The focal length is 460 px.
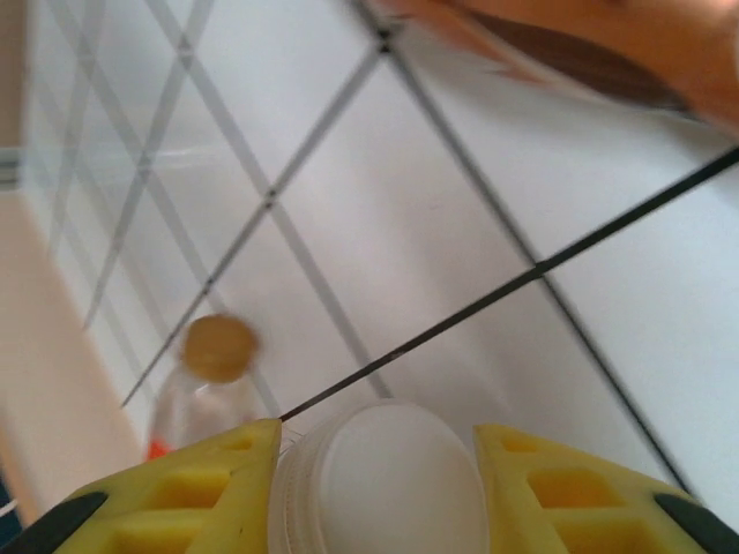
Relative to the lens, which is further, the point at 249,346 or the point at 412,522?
the point at 249,346

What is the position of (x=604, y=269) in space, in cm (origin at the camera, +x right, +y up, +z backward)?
(7.2, 0.3, -13.8)

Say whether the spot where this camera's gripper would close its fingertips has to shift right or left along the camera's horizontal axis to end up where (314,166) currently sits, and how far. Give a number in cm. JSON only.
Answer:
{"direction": "left", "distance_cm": 2.5}

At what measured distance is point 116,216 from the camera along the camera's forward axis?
375mm

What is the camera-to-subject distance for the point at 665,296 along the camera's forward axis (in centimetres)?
12.9

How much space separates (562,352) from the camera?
154 millimetres

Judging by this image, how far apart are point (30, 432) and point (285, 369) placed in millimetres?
393

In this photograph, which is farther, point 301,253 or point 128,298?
point 128,298

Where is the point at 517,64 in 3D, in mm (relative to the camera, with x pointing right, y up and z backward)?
(33, 47, -98)

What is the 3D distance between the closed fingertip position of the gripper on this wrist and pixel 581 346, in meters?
0.089

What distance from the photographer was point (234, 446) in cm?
8.0

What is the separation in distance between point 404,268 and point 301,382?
10.9 centimetres

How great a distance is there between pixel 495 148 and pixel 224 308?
8.21 inches

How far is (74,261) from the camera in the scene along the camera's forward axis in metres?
0.482

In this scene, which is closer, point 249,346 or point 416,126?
point 416,126

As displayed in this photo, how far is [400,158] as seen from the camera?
0.176 metres

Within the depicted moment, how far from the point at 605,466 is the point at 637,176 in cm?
8.8

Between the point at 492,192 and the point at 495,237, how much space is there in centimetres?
1.6

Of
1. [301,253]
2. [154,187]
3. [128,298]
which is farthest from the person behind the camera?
[128,298]

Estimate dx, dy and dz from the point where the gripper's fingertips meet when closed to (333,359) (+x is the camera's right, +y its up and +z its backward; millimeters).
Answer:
(-19, -7, -143)

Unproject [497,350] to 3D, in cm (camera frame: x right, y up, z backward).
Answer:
(4.8, -2.6, -17.1)

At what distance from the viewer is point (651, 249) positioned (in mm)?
128

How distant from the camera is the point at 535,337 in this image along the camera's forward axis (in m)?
0.159

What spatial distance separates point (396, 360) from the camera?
0.677 ft

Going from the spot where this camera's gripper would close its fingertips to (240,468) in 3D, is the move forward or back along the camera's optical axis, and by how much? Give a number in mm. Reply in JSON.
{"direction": "back", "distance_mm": 22}

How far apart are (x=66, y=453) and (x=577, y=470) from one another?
574mm

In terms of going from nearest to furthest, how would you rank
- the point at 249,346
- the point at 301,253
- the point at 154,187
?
the point at 301,253, the point at 249,346, the point at 154,187
